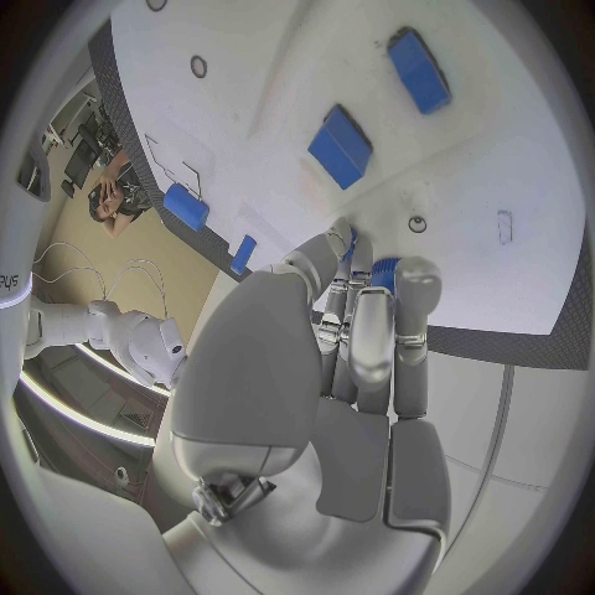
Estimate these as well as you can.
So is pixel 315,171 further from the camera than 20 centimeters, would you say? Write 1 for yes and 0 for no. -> 0
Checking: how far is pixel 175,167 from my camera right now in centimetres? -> ~11.6 centimeters.
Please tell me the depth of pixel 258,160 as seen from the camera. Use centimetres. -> ~9.9 centimeters.
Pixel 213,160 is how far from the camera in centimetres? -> ~11.5 centimeters.
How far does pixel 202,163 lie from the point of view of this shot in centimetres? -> ~10.8 centimeters.
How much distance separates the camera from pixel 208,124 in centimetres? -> ~8.3 centimeters.
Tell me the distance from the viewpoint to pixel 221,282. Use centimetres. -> ~172.5 centimeters.
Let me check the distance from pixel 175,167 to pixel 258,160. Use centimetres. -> ~9.5 centimeters.
